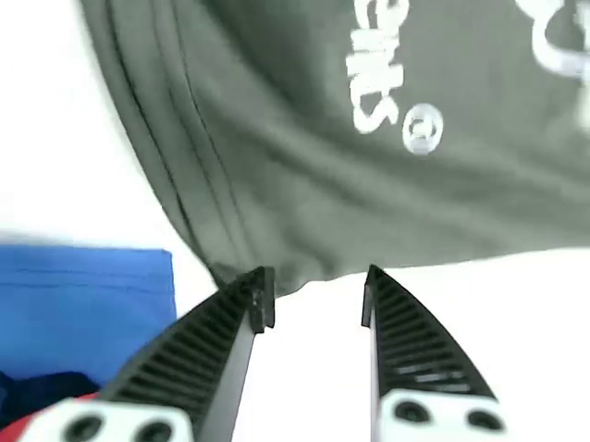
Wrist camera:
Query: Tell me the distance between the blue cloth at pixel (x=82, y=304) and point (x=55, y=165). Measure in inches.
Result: About 2.3 in apart.
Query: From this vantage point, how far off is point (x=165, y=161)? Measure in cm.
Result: The camera is 15.1 cm from point (x=165, y=161).
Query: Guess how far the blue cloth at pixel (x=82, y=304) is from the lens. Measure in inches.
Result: Maybe 6.9 in.
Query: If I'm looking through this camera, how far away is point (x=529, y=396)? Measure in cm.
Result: Maybe 22.2 cm.
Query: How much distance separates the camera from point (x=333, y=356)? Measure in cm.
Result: The camera is 20.3 cm from point (x=333, y=356).
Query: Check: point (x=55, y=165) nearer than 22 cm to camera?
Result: Yes
